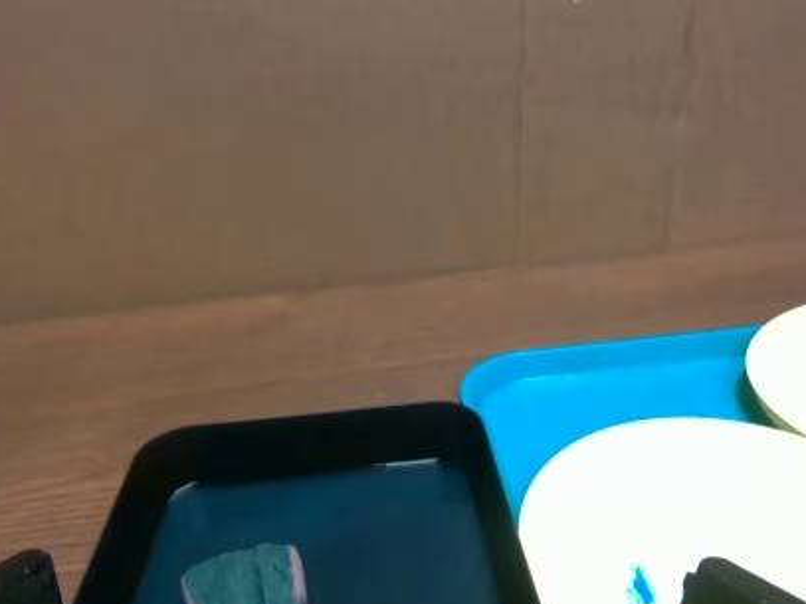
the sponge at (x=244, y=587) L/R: left
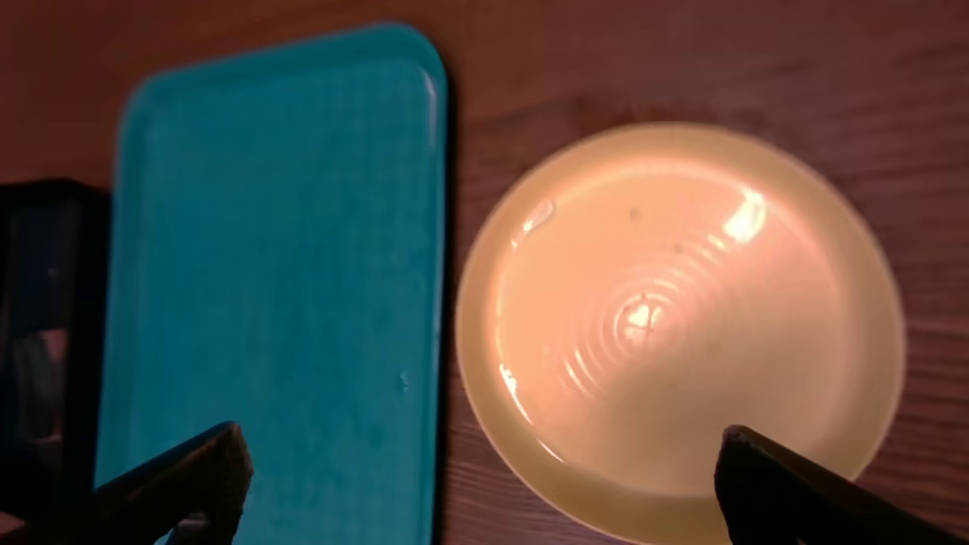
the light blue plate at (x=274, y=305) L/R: left
